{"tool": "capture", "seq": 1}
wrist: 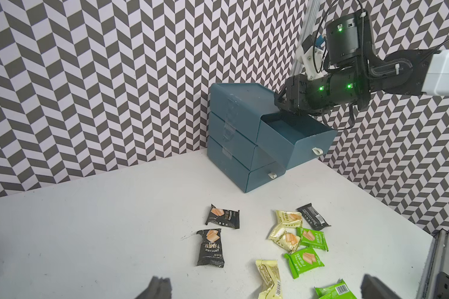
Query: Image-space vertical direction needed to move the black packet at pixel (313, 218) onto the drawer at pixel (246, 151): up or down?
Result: up
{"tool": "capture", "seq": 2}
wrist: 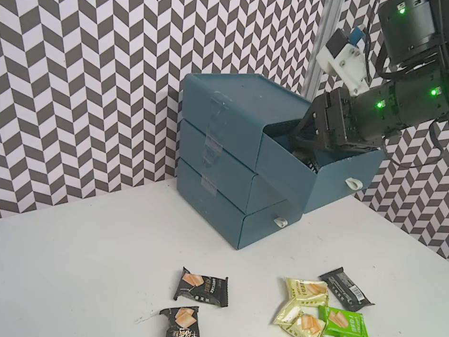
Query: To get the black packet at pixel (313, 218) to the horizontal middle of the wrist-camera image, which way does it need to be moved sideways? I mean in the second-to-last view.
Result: left
